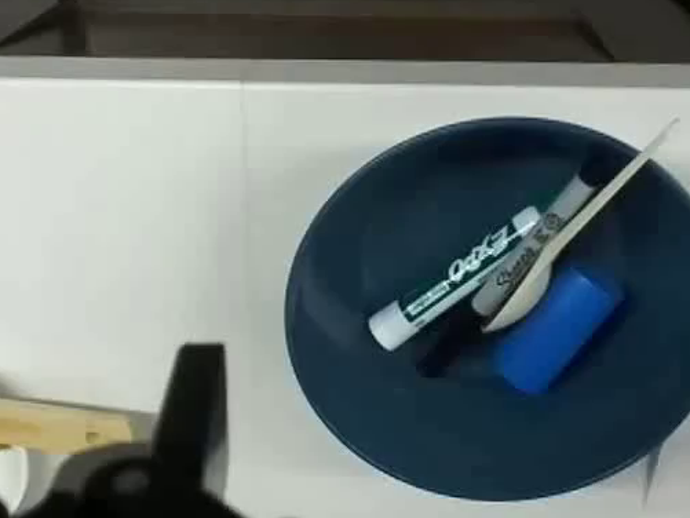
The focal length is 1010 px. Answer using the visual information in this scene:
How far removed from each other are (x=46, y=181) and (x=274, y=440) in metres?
0.173

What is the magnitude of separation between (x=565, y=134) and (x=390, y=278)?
0.360ft

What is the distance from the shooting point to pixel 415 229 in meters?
0.464

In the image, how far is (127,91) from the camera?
44.4 cm

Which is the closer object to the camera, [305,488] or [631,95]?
[631,95]

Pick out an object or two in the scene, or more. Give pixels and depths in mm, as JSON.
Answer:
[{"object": "blue bowl", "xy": [499, 438], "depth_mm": 466}]

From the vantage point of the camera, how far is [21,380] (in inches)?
20.23

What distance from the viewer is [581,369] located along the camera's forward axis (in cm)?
48.4

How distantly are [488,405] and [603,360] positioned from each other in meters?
0.058

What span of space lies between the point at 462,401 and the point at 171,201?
0.543ft

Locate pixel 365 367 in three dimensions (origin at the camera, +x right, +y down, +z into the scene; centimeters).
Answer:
(0.9, 5.0, 47.1)

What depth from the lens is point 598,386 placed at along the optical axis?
0.474 m

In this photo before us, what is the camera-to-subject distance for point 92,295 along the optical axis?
48.9 cm

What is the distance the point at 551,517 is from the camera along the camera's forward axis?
52.5cm

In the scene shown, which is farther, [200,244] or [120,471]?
[200,244]

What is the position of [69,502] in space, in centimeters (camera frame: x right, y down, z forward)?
(-3.2, 2.8, 11.5)

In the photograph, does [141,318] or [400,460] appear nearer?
[400,460]

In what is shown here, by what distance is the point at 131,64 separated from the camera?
46.2 cm
